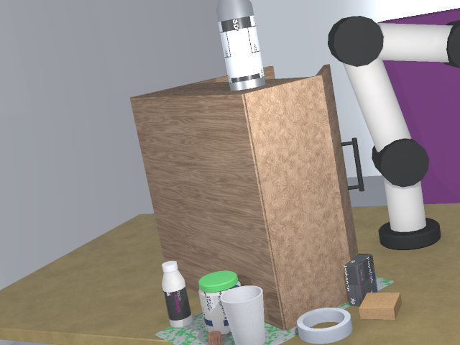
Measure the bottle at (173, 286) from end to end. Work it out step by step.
Actual size ≈ 13.4 cm
Endpoints: (168, 262), (182, 326)
Apparent size = √((182 - 168)² + (326 - 262)²) = 66 px
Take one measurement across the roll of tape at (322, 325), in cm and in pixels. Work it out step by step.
Actual size ≈ 9.4 cm
Endpoints: (298, 329), (351, 321)
Apparent size = √((351 - 298)² + (329 - 321)²) = 54 px
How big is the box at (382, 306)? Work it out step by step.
Actual size ≈ 7.2 cm
Endpoints: (360, 306), (399, 306)
Apparent size = 399 - 360 = 39 px
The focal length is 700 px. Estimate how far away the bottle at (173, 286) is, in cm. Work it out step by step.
Distance = focal length · actual size / apparent size = 700 · 13.4 / 66 = 142.1 cm
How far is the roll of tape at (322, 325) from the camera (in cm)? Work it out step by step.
Distance = focal length · actual size / apparent size = 700 · 9.4 / 54 = 121.9 cm
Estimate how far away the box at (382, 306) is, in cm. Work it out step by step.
Distance = focal length · actual size / apparent size = 700 · 7.2 / 39 = 129.2 cm
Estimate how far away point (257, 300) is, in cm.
123.1
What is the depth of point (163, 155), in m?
1.536
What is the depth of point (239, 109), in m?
1.227
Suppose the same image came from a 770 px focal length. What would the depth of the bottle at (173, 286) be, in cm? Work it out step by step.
Distance = focal length · actual size / apparent size = 770 · 13.4 / 66 = 156.3 cm
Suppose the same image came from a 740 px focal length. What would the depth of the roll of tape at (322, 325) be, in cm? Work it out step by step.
Distance = focal length · actual size / apparent size = 740 · 9.4 / 54 = 128.8 cm
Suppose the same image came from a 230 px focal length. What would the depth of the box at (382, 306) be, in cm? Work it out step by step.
Distance = focal length · actual size / apparent size = 230 · 7.2 / 39 = 42.5 cm
